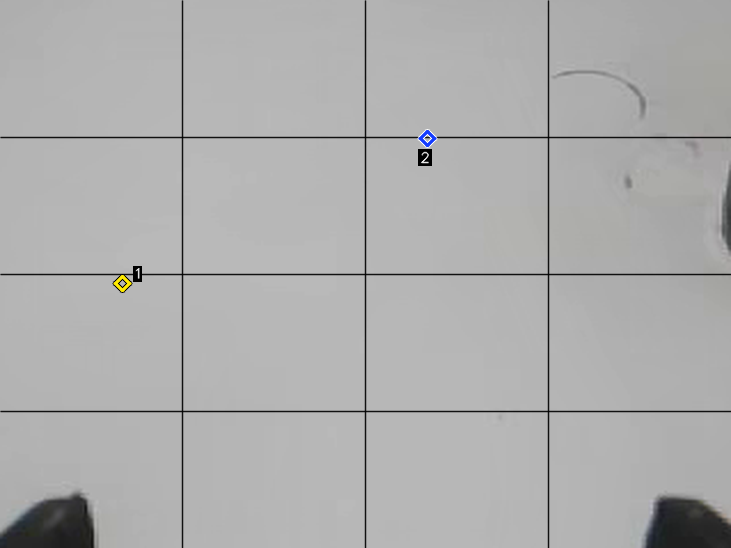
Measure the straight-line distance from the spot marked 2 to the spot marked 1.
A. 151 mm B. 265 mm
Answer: A
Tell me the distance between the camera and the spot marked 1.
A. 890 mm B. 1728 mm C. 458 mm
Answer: C
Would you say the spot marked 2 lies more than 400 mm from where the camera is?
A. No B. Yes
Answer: B
